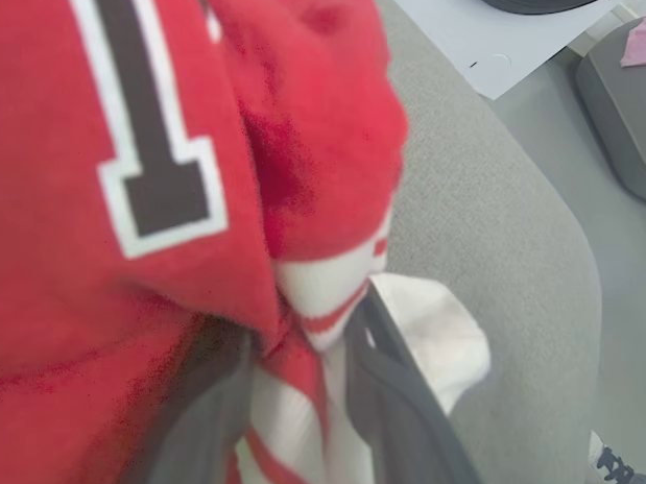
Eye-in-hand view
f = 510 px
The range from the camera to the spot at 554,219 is 40.1 cm.
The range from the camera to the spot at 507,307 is 30.1 cm.
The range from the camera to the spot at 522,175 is 39.9 cm.
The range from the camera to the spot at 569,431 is 29.4 cm.
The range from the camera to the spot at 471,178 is 34.5 cm.
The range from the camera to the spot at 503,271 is 31.7 cm.
